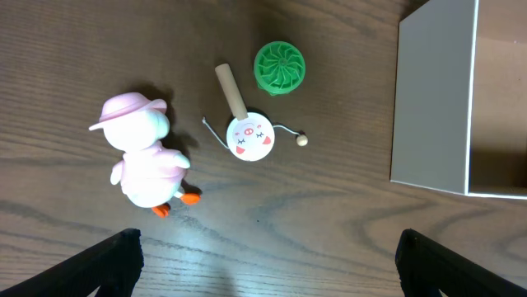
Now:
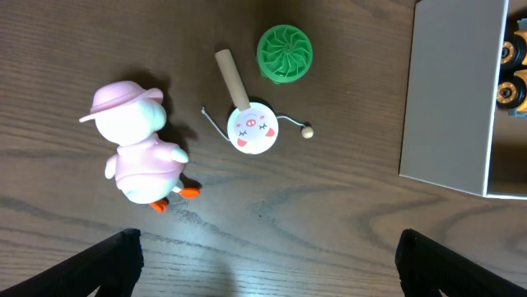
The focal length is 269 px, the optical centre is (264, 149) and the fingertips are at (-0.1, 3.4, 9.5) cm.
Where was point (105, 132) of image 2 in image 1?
[113, 139]
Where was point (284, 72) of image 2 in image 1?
[279, 84]
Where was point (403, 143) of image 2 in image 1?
[393, 150]
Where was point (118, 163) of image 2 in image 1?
[124, 169]
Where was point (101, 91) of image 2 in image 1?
[109, 102]
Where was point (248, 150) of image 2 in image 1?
[246, 157]
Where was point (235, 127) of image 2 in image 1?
[233, 135]
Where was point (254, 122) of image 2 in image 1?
[251, 131]
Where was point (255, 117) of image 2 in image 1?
[253, 126]
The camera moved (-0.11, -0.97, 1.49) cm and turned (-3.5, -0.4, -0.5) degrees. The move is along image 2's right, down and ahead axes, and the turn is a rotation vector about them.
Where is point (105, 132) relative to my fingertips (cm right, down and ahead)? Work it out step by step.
In image 1: (113, 139)
Lens distortion: small
With the camera's turn undone = (113, 139) rotated by (3.5, 0.4, 0.5) degrees = (115, 121)
Shift in y = 121 - 132 = -11 px
Pixels from centre = 121 - 149 = -28 px
Depth = (focal length × move down - pixels from centre × move ahead) / shift = (269 × (-0.97) - (-28) × 1.49) / (-11) = (-260.93 - (-41.72)) / (-11) = -219.21 / (-11) = 19.9 cm
Right of the camera = (x - centre x) × depth / focal length = (105 - 264) × 19.9 / 269 = -11.8 cm
Down from the camera = (y - centre y) × depth / focal length = (132 - 149) × 19.9 / 269 = -1.3 cm
Offset = (right, down, depth) - fingertips = (-11.8, -1.3, 19.9) - (-0.1, 3.4, 9.5) = (-11.7, -4.7, 10.4) cm
Would the fingertips close on that exact spot? no
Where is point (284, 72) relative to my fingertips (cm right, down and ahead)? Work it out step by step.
In image 1: (279, 84)
Lens distortion: small
With the camera's turn undone = (279, 84) rotated by (3.5, 0.4, 0.5) degrees = (282, 66)
Shift in y = 66 - 72 = -6 px, too small to triangulate
Depth ≈ 24.4 cm
Right of the camera = (x - centre x) × depth / focal length = (284 - 264) × 24.4 / 269 = 1.8 cm
Down from the camera = (y - centre y) × depth / focal length = (72 - 149) × 24.4 / 269 = -7.0 cm
Offset = (right, down, depth) - fingertips = (1.8, -7.0, 24.4) - (-0.1, 3.4, 9.5) = (1.9, -10.4, 14.9) cm
Would the fingertips close on that exact spot? no
